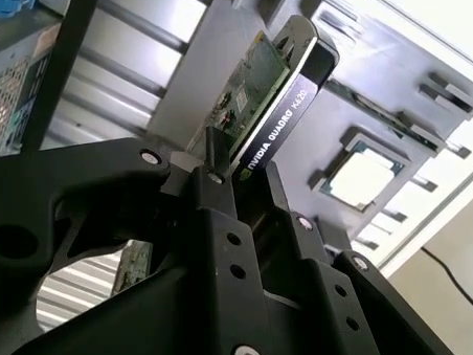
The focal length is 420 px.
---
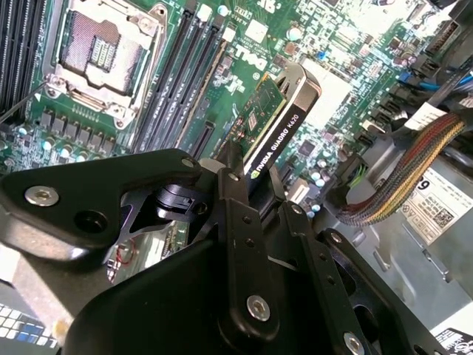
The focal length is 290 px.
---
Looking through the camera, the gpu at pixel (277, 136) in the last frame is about 13.4 centimeters away.
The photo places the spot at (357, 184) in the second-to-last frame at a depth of 34.6 centimeters.
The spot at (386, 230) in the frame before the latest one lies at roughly 39.8 centimeters from the camera.
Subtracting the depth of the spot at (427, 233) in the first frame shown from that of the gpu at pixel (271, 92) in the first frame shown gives -27.1 centimeters.
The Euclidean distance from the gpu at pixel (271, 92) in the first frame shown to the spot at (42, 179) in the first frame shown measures 7.5 centimeters.
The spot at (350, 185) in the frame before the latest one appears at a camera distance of 34.6 centimeters.
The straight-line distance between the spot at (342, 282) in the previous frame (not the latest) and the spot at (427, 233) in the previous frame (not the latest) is 34.4 centimeters.
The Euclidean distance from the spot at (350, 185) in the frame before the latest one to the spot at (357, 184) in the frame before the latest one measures 0.6 centimeters.
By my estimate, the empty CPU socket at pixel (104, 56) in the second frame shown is 21.8 centimeters from the camera.
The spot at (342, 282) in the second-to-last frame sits 9.6 centimeters from the camera.
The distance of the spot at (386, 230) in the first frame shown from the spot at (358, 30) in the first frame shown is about 20.1 centimeters.
